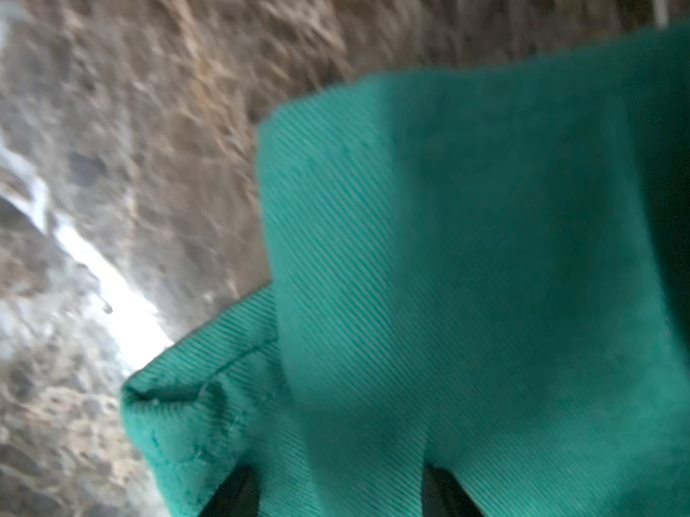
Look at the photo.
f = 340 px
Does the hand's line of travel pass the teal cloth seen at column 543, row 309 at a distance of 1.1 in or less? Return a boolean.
False
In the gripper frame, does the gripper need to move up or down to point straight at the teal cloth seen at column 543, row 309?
Up.
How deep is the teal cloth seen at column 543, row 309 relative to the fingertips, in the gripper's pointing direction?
0.7 in.
